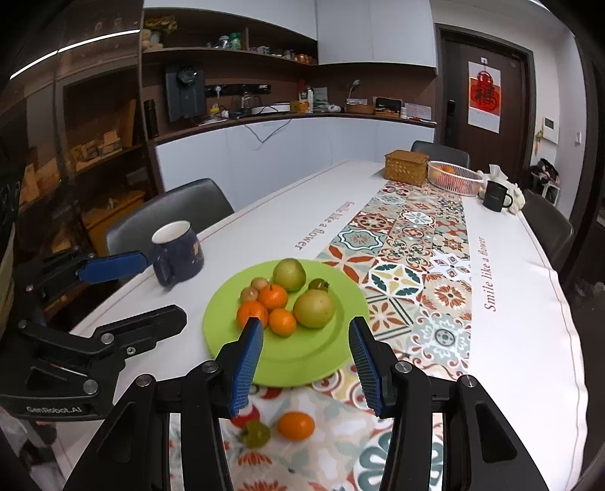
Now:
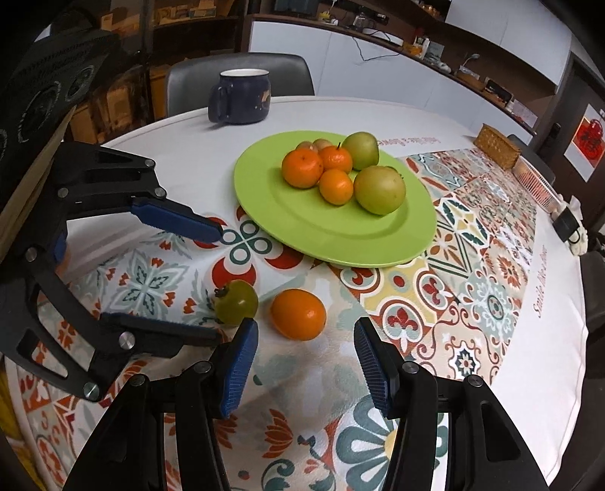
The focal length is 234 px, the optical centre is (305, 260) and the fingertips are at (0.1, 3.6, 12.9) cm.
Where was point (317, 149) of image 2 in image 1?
[256, 292]
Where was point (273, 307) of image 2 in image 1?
[278, 427]
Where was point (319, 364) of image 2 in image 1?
[324, 446]
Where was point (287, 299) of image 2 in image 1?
[285, 420]
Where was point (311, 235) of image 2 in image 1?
[280, 369]
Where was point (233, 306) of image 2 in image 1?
[255, 438]
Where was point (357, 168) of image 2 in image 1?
[292, 290]
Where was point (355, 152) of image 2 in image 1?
[285, 282]
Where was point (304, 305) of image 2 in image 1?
[296, 420]
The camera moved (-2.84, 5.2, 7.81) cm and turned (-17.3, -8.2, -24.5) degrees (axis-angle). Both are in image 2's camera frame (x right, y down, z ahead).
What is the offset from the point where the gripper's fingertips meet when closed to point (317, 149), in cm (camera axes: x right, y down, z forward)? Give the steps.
Same point in image 1: (256, 292)
Lens distortion: too large to triangulate
Depth ≈ 24.6 cm
Right of the camera ≈ 1.3 cm
Down from the camera ≈ -12.7 cm
From the fingertips = (right, down, depth) − fingertips = (1.3, -12.7, 24.6) − (0.1, 3.6, 12.9) = (1.2, -16.3, 11.7) cm
Would the fingertips close on that exact spot? no
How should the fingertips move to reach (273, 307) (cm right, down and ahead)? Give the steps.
Same point in image 1: (278, 427)
Lens distortion: too large to triangulate
Depth ≈ 14.1 cm
Right of the camera = (x − centre x) × depth ÷ focal length = (273 − 305) × 14.1 ÷ 234 = -1.9 cm
Down from the camera = (y − centre y) × depth ÷ focal length = (307 − 260) × 14.1 ÷ 234 = 2.8 cm
From the fingertips = (right, down, depth) − fingertips = (-1.9, 2.8, 14.1) − (0.1, 3.6, 12.9) = (-2.0, -0.8, 1.2) cm
Would the fingertips close on that exact spot? maybe
